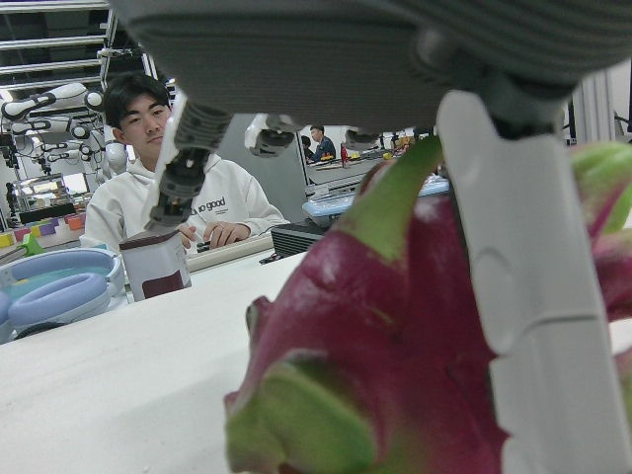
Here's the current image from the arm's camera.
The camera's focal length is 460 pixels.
**900mm: is the seated person at pixel x=229, y=189 farther than that from the camera? Return a boolean.**
True

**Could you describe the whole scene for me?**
In a workshop or lab full of white robot arms, a gripper with pale fingers is at a pink dragon fruit with green scales above a white tabletop. A dark-haired person in a white hoodie sits across the table, near a box-like container and a light blue rounded object on the left. More people and equipment can be seen in the background.

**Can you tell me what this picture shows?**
A robot gripper is up close to a pink and green dragon fruit over a white table, with a young man in a white hoodie sitting behind it.

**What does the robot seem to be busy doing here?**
Gripping a dragon fruit

**How far is the point at x=556, y=455 from me, looking through this camera in mm? No need to be exact. Reply in plain English.**
The distance from the camera to the point at x=556, y=455 comes out to 67mm.

